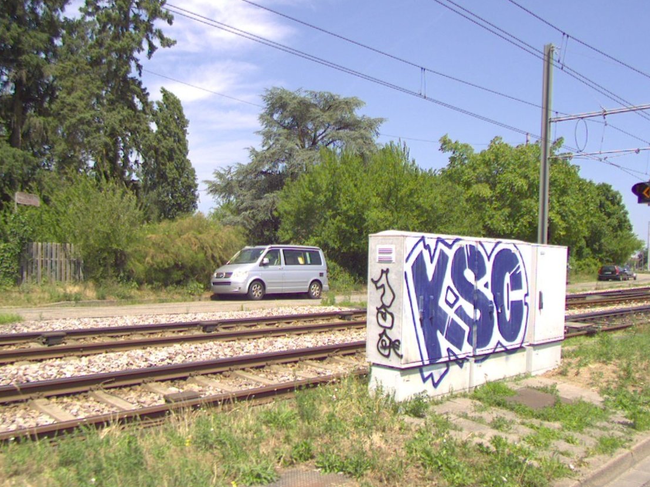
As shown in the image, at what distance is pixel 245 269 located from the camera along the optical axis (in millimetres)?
19508

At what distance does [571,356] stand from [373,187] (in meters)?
20.4

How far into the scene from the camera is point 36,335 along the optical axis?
8856 millimetres

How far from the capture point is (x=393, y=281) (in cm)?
499

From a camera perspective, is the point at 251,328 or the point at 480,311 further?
the point at 251,328

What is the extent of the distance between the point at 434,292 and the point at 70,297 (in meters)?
14.5

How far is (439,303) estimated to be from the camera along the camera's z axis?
526 cm

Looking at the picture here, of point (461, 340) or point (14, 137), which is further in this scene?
point (14, 137)

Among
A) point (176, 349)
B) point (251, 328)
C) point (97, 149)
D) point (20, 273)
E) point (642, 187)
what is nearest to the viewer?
point (176, 349)

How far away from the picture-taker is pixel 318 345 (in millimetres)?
8583

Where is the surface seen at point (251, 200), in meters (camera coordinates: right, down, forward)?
(-5.70, -3.21, 44.66)

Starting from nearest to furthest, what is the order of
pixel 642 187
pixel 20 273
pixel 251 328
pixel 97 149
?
pixel 251 328 → pixel 642 187 → pixel 20 273 → pixel 97 149

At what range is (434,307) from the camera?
204 inches

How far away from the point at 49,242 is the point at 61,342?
38.7ft

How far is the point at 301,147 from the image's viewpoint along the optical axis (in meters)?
47.1

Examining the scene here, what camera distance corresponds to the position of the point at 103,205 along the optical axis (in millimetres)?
18094

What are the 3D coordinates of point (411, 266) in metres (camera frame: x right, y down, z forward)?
(0.69, 0.19, 4.92)

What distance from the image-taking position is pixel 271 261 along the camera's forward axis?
21.1m

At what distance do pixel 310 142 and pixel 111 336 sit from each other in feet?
151

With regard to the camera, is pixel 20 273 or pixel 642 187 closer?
pixel 642 187

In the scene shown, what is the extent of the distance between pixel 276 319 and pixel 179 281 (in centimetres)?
1004

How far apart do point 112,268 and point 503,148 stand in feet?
104

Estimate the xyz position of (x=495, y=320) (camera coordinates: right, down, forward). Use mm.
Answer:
(1646, 733, 6000)
